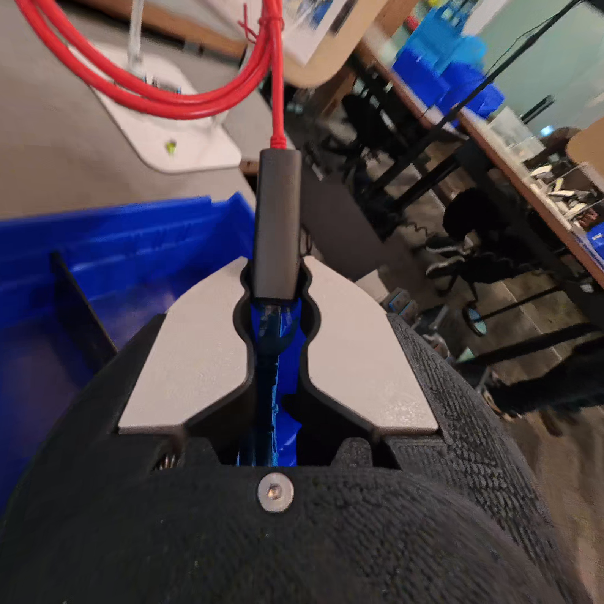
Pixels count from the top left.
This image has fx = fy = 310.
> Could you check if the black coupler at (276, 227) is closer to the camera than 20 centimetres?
yes
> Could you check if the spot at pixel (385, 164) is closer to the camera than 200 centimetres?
no
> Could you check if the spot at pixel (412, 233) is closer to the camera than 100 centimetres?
no
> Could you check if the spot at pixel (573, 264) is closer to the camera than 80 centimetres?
no
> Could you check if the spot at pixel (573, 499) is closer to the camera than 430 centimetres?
yes
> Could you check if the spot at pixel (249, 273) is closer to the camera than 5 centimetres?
no
